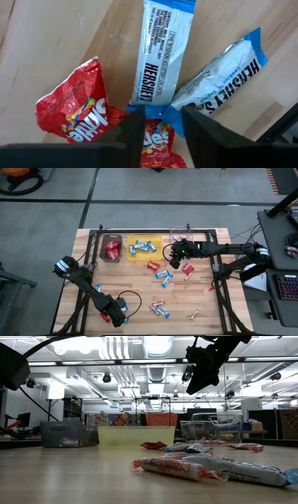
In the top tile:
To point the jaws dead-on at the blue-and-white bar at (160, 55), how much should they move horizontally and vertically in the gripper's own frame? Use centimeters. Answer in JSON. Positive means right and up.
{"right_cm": -0.4, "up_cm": 4.0}

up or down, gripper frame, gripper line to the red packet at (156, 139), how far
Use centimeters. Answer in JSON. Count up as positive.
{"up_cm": -3.0}

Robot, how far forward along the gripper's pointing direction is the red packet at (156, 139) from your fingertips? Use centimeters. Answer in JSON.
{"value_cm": 0.6}

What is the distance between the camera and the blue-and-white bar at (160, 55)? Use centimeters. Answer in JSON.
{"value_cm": 9.5}

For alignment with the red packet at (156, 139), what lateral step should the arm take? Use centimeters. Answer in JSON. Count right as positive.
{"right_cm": -0.5}

